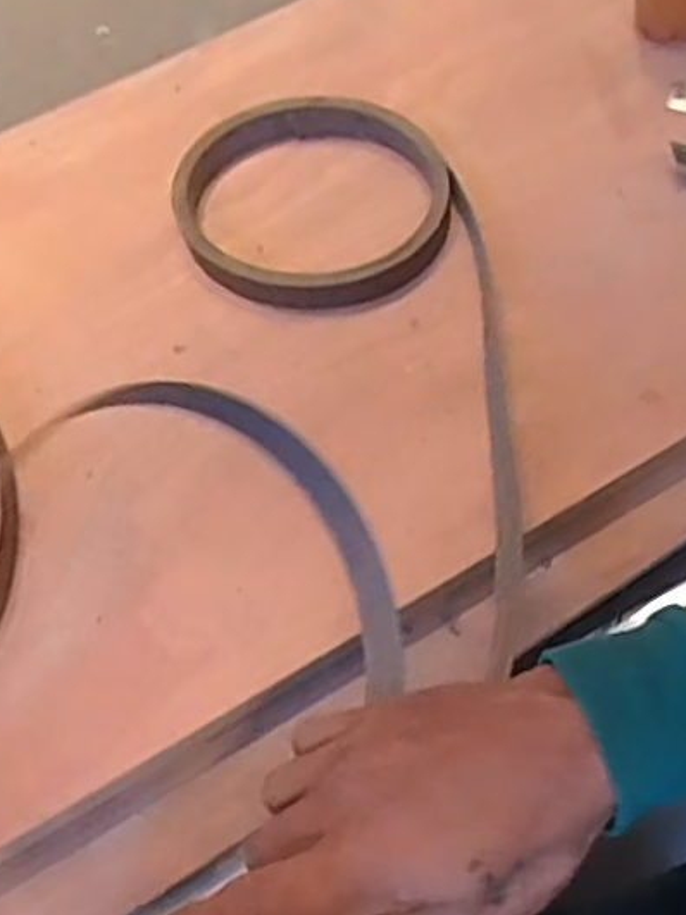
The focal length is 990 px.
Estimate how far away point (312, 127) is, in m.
0.630
